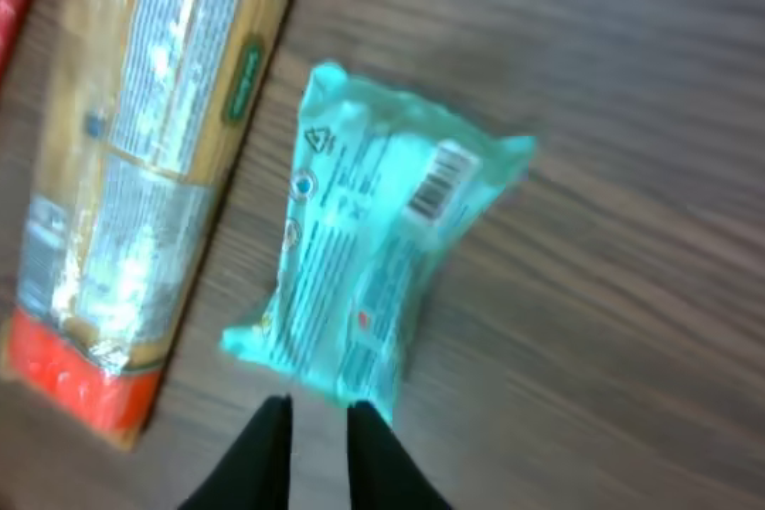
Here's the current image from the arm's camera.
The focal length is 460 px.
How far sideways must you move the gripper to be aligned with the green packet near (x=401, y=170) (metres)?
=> right: 0.027 metres
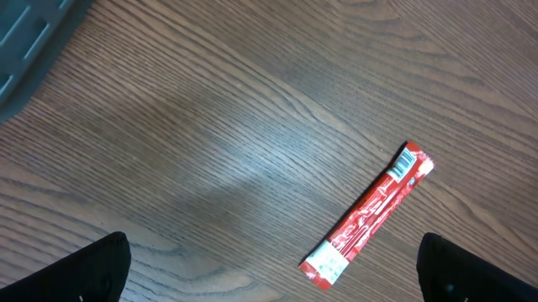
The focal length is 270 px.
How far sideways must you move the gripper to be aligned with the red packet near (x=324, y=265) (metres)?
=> right: 0.047 metres
